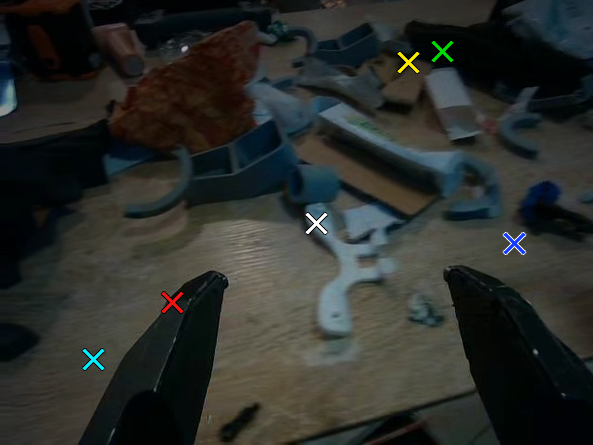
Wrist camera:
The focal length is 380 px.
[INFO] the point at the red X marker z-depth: 8.6 centimetres
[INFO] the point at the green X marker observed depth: 46.1 centimetres
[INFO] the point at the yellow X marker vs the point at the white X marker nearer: the point at the white X marker
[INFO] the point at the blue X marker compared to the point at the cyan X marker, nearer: the point at the cyan X marker
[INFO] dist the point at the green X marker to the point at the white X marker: 32.2 centimetres
